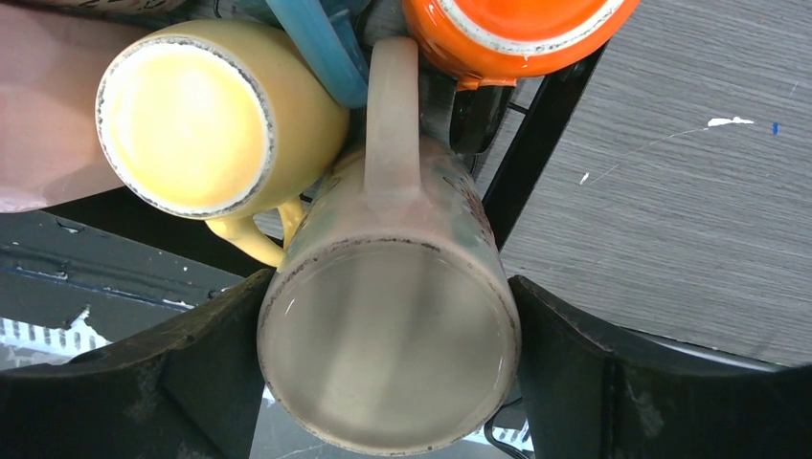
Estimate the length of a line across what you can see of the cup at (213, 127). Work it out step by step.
Real span ≈ 7.5 cm
Opposite edges: (168, 211), (268, 25)
Span in pixels = sqrt((268 - 168)^2 + (211 - 25)^2) = 211 px
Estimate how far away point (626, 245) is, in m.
0.279
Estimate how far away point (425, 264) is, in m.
0.103
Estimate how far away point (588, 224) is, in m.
0.274
